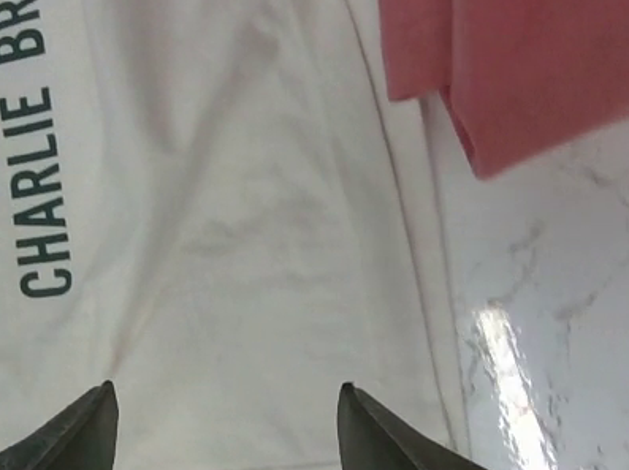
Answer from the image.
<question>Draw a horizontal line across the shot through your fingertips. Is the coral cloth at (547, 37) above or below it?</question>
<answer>above</answer>
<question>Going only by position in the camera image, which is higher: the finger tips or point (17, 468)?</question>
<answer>the finger tips</answer>
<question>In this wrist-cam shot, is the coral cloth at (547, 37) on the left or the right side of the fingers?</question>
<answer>right</answer>
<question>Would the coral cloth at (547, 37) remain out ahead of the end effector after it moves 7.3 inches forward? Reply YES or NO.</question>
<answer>NO</answer>
